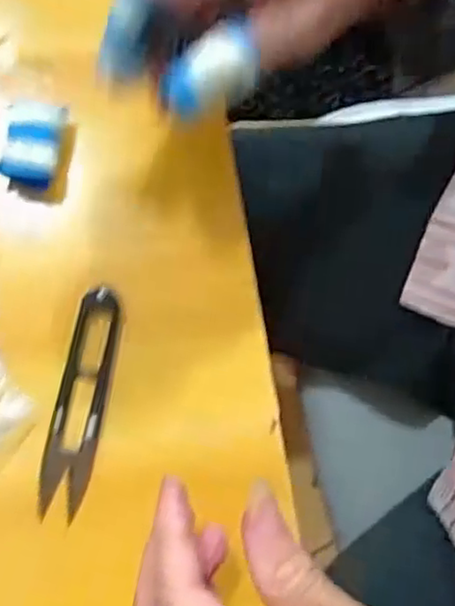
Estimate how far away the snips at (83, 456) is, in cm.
29.1
